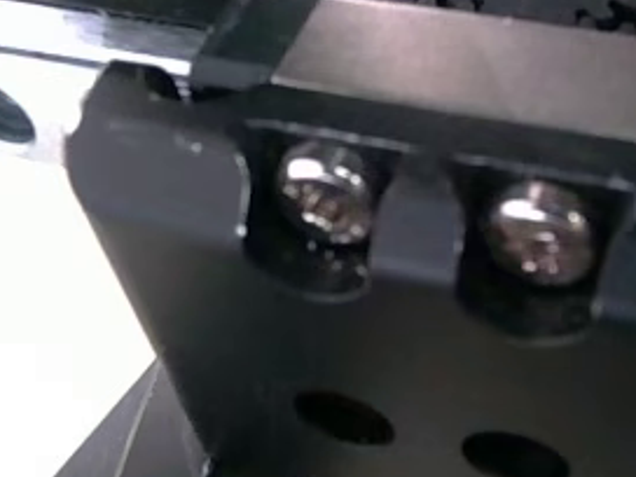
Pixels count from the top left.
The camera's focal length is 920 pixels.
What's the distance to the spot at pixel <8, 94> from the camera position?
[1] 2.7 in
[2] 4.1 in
[1] 2.7 in

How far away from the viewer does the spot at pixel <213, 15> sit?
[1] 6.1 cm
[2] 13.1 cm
[1] 6.1 cm

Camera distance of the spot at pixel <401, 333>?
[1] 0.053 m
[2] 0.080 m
[1] 0.053 m

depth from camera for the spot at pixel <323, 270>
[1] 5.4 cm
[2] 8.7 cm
[1] 5.4 cm

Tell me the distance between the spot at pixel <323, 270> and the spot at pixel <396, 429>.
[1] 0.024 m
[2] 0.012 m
[2] 0.012 m

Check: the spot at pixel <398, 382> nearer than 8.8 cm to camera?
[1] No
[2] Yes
[2] Yes

